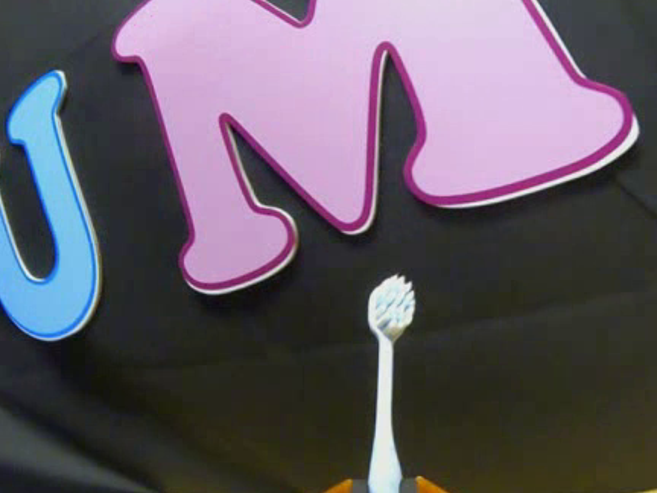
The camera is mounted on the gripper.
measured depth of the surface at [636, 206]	26cm.
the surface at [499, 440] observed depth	35cm.
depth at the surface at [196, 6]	35cm.
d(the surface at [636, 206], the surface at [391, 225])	16cm.
